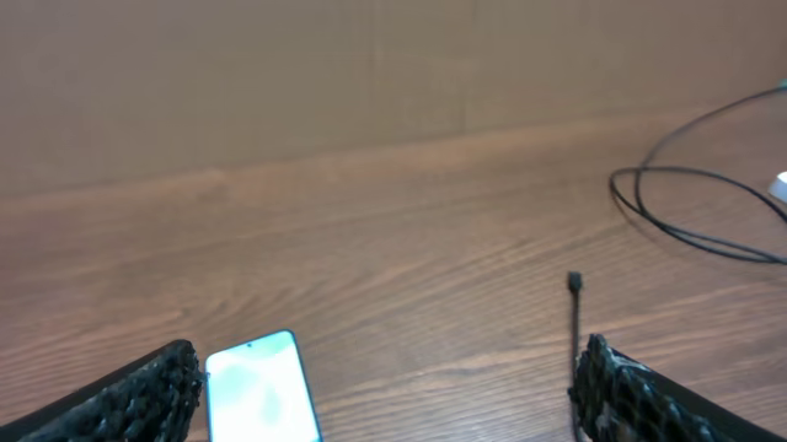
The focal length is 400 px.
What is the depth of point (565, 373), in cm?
33.1
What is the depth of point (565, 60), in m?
0.62
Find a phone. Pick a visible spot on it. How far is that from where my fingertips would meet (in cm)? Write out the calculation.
Where the fingertips would meet: pixel (390, 363), depth ≈ 9.5 cm
Phone: pixel (261, 407), depth ≈ 30.1 cm
Ahead = object depth - fingertip depth = 30.1 - 9.5 = 20.6 cm
Right of the fingertips ≈ -10.0 cm
Down from the fingertips ≈ 10.7 cm
Straight-line distance = √(ahead² + right² + down²) = √(20.6² + (-10.0)² + 10.7²) = 25.3 cm
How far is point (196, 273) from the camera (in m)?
0.42
